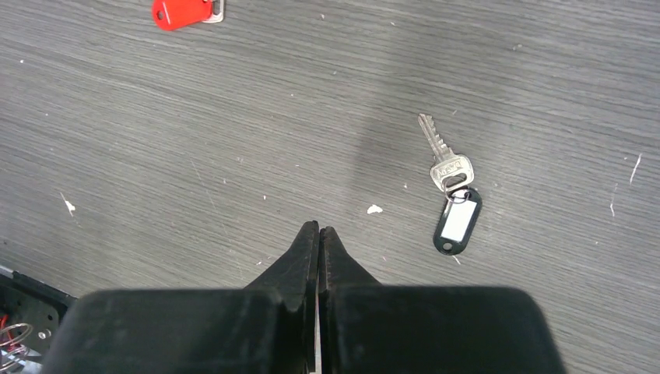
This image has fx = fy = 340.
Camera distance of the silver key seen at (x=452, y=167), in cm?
21.6 cm.
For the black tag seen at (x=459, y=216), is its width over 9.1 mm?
Yes.
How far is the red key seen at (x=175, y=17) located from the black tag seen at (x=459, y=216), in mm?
238 mm.
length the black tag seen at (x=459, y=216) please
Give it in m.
0.049 m.
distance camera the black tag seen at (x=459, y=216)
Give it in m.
0.222 m.
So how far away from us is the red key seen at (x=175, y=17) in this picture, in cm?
23.4 cm.
